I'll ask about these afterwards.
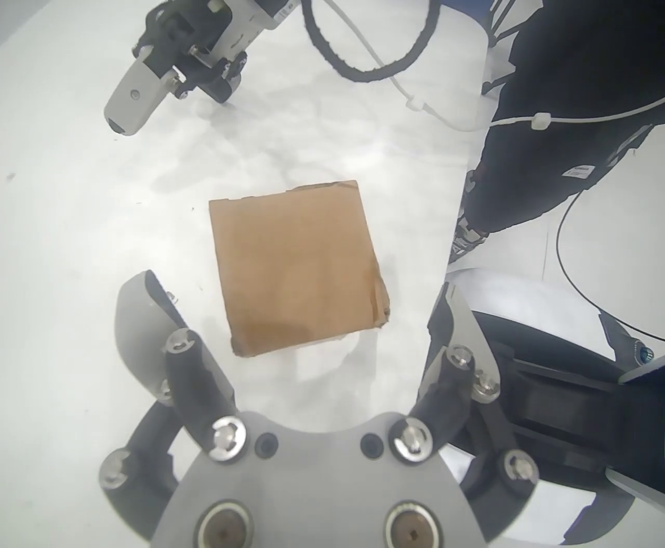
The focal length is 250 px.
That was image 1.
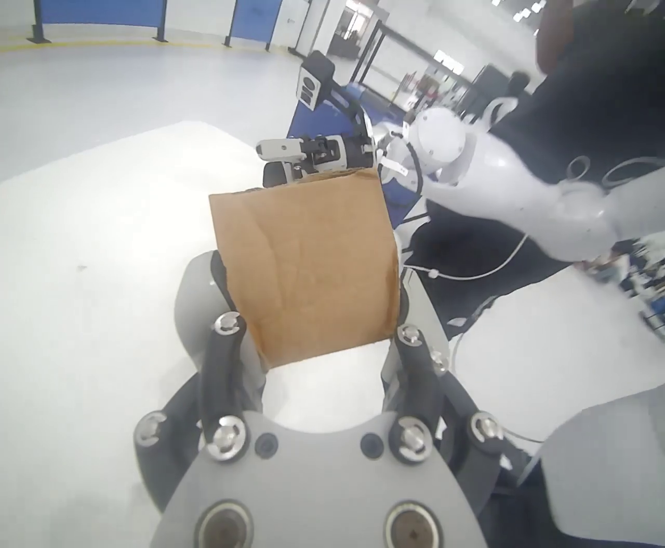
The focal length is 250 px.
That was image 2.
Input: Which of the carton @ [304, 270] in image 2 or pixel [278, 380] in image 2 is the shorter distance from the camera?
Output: The carton @ [304, 270] in image 2
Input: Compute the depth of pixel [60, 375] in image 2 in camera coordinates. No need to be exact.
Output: 8 in
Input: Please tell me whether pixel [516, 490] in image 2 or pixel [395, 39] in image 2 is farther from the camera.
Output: Pixel [395, 39] in image 2
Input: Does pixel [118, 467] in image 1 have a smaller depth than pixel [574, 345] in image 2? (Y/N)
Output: Y
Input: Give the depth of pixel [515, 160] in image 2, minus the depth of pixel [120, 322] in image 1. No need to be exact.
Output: 11 in
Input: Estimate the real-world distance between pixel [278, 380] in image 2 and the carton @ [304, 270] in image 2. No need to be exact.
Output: 9 in
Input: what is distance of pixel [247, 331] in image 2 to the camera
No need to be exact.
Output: 4 in
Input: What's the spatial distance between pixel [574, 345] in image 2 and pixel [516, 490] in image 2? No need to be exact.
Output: 103 in
